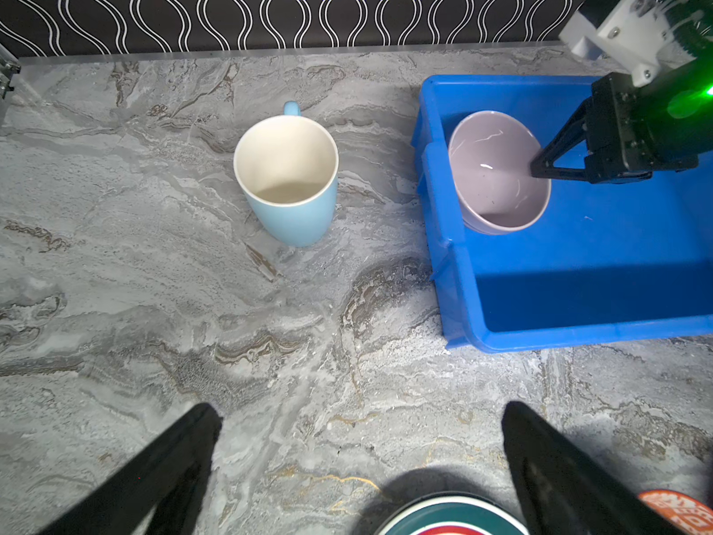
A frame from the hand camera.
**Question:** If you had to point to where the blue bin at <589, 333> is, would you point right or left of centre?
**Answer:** Right

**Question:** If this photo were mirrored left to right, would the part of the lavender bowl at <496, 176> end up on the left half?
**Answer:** Yes

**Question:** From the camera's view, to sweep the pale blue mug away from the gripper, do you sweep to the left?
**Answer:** Yes

